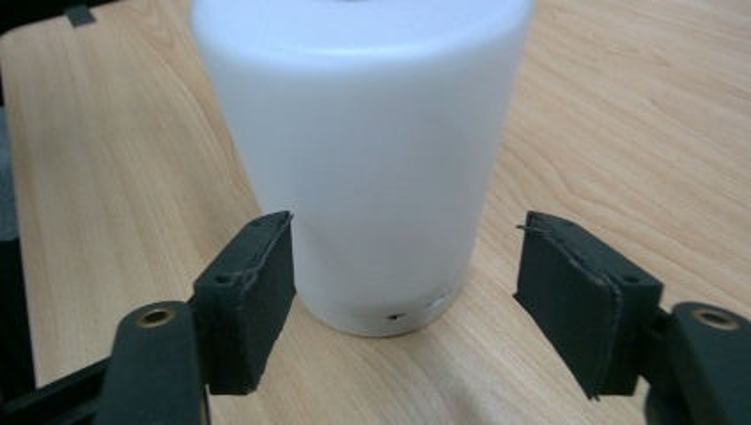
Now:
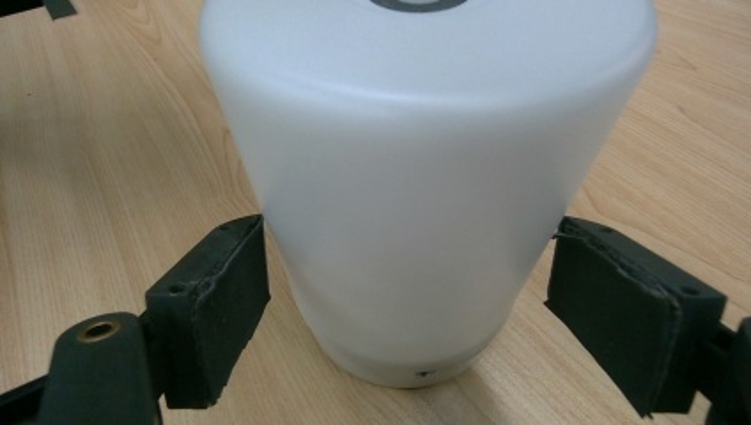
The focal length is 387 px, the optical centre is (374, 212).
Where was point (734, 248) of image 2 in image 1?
[692, 223]
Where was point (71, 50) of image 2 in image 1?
[91, 54]
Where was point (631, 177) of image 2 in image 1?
[603, 162]
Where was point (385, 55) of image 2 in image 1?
[351, 31]
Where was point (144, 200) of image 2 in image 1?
[158, 185]
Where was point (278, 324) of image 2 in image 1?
hidden
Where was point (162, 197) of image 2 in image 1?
[174, 182]
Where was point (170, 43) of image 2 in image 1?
[182, 47]
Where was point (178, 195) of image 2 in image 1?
[188, 180]
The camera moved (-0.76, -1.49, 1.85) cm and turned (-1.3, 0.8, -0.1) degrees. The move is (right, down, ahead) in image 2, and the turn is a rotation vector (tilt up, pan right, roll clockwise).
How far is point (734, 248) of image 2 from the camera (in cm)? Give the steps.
Same point in image 1: (692, 223)
Lens distortion: small
With the camera's turn undone = (692, 223) rotated by (1.3, -0.8, 0.1) degrees = (683, 215)
Shift in x = 683 - 734 = -51 px
Pixels from centre = 683 - 374 = 309 px
Depth = (focal length * move right - pixels from centre * move ahead) / shift = (387 * (-0.76) - 309 * 1.85) / (-51) = (-294.12 - 571.65) / (-51) = -865.77 / (-51) = 17.0 cm
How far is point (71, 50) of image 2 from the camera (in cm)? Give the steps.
Same point in image 1: (91, 54)
Lens distortion: small
With the camera's turn undone = (91, 54) rotated by (1.3, -0.8, 0.1) degrees = (80, 41)
Shift in x = 80 - 71 = 9 px, too small to triangulate
Depth by eye: about 30.6 cm
